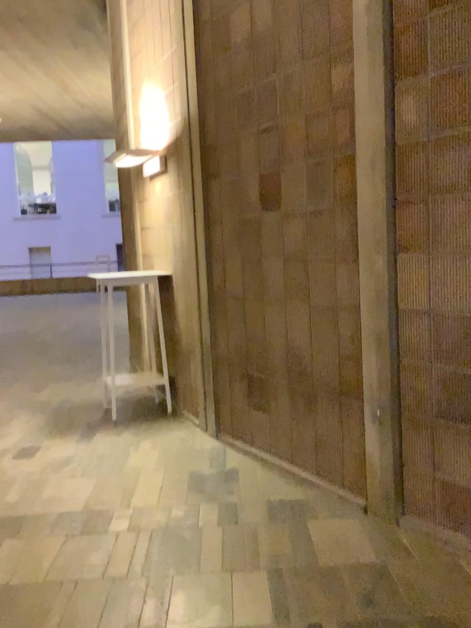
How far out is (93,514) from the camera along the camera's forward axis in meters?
3.90

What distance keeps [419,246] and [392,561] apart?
1404mm

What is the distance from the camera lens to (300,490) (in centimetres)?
416

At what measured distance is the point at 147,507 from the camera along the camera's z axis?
398cm

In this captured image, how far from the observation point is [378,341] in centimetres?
346

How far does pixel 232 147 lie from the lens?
4571mm

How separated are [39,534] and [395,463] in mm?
1809

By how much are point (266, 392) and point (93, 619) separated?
1.97 metres

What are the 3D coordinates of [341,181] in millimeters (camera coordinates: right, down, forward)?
(533, -666, 3631)

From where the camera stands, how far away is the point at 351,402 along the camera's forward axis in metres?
3.72

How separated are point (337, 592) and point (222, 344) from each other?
2.29 meters

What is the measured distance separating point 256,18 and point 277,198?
3.50 ft

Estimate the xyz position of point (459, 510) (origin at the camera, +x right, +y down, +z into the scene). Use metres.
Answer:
(0.99, 0.87, 3.18)

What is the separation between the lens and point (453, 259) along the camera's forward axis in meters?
3.08

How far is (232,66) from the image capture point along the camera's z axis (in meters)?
4.49

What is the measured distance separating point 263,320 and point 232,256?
525mm

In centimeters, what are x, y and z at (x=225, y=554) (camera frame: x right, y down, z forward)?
(-4, 111, 332)

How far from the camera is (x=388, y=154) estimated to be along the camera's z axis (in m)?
3.34
